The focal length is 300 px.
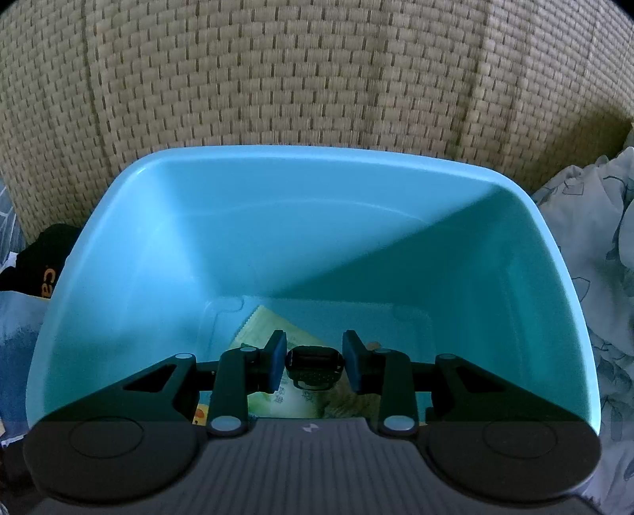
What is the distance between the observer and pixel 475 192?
0.164 metres

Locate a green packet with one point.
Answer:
[272, 326]

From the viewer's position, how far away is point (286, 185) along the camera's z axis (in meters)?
0.170

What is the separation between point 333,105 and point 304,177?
10.0 centimetres

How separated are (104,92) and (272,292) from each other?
0.805 ft

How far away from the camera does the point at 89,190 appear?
25.2cm

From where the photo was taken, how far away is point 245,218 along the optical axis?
0.191 metres

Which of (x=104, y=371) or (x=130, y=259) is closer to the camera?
(x=104, y=371)

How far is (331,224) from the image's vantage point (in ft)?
0.637

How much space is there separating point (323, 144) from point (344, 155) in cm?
10.1

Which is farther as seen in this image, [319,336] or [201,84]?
[319,336]

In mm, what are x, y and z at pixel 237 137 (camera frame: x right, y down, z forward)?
(-66, -111, 235)

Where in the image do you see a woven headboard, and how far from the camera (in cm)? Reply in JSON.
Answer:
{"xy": [317, 79], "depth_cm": 20.3}

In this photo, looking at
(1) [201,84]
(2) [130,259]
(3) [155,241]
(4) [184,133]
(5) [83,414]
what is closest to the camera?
(5) [83,414]

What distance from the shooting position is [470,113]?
215 millimetres

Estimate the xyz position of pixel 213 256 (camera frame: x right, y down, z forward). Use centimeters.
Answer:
(-7.8, -0.7, 22.2)

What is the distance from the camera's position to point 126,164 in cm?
23.7

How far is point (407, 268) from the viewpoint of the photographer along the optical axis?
227 millimetres

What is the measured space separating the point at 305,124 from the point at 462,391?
0.230m

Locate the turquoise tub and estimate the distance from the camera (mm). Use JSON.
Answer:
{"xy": [167, 254], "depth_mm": 191}
